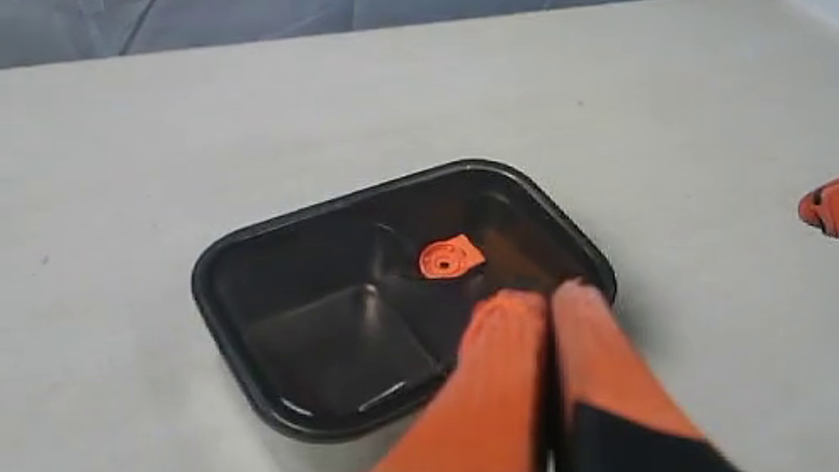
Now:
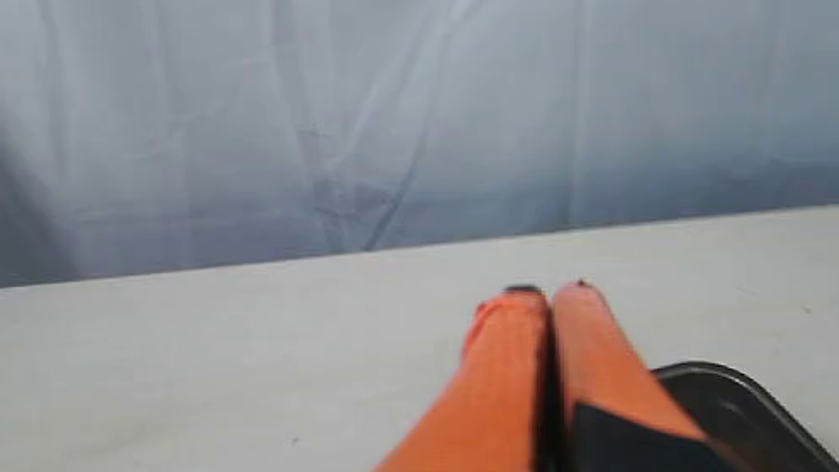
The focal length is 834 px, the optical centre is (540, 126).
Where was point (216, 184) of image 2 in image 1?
out of view
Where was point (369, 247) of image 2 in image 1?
[124, 50]
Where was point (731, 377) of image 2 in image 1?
[504, 173]
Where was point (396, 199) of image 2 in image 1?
out of view
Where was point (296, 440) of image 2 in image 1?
[47, 257]
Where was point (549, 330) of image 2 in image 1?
on the gripper
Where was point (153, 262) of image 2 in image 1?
out of view
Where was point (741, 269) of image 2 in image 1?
[525, 66]
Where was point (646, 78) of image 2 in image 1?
out of view
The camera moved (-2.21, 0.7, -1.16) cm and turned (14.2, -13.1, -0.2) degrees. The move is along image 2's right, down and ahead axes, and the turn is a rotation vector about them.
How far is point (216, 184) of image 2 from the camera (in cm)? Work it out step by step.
Match in image 1: out of view, so can't triangulate
Depth by eye ≈ 80.6 cm
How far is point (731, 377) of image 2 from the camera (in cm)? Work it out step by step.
Match in image 1: (504, 173)
Lens distortion: small
With the camera's turn undone = (504, 173) rotated by (-14.2, 13.1, 0.2) degrees = (700, 392)
Disparity in x = 700 − 731 = -31 px
Pixels from centre = 700 − 540 = 160 px
Depth = (focal length × move right − pixels from centre × move ahead) / disparity = (834 × (-2.21) − 160 × (-1.16)) / (-31) = (-1843.14 − (-185.6)) / (-31) = -1657.54 / (-31) = 53.5 cm
